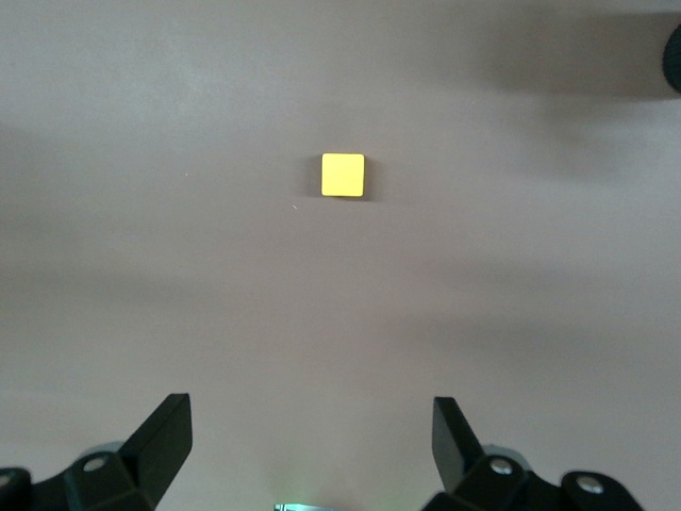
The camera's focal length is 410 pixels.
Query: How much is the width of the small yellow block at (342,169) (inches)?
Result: Around 1.9 in across.
